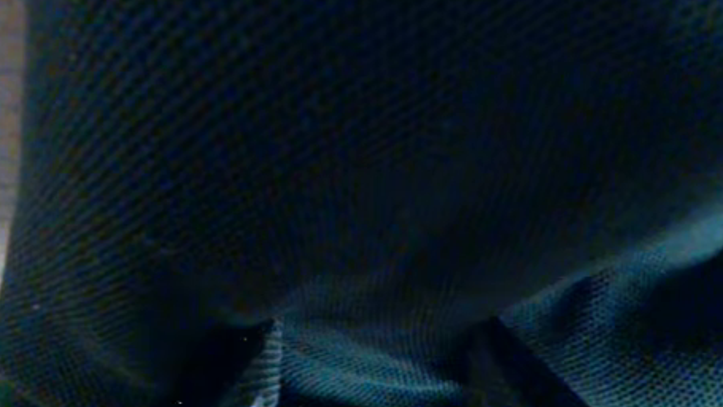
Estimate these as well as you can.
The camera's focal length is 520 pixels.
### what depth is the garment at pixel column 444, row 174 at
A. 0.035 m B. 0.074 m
B

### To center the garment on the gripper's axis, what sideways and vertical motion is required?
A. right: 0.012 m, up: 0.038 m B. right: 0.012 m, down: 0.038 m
A

